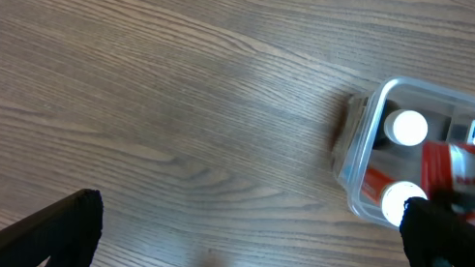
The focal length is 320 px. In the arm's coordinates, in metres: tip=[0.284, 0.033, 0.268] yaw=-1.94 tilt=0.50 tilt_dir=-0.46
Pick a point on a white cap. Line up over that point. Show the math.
White cap: at (405, 126)
Spot straight below the gripper: (238, 135)
Gap right in the picture ≈ 0.138 m
Gap up in the picture ≈ 0.017 m
Picture right, in the arm's axes = (cos(yaw), sin(yaw)) = (cos(-1.94), sin(-1.94)) = (-0.361, -0.933)
Picture up, in the arm's axes = (-sin(yaw), cos(yaw)) = (0.933, -0.361)
Move = gap right × picture right + gap up × picture up = 0.138 × (-0.361, -0.933) + 0.017 × (0.933, -0.361) = (-0.034, -0.135) m
New position = tip + move = (0.284, 0.033) + (-0.034, -0.135) = (0.250, -0.102) m
Length of the move = √((-0.034)² + (-0.135)²) = 0.139 m
Lined up to begin with (within 0.02 m)? 0.139 ≥ 0.02, so no
